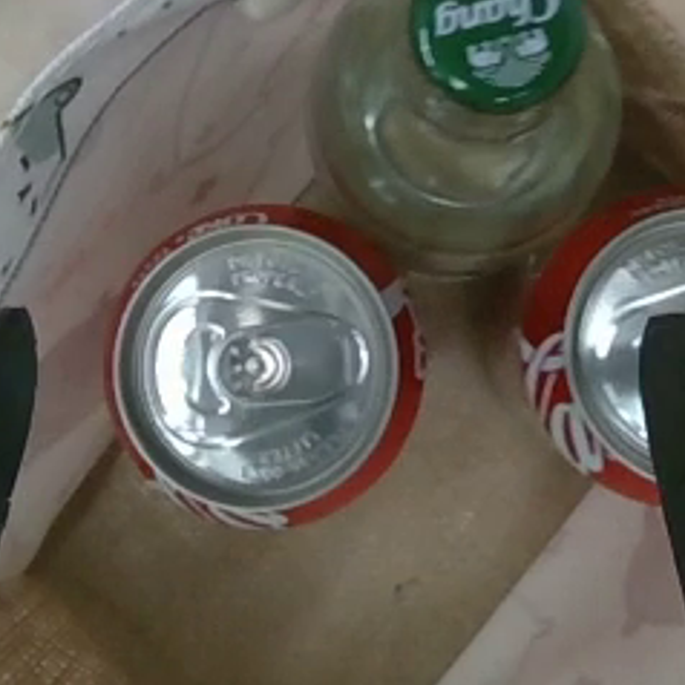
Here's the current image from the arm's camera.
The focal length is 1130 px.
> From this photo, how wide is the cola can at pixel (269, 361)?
~6.0 cm
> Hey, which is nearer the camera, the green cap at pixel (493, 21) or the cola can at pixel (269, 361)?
The green cap
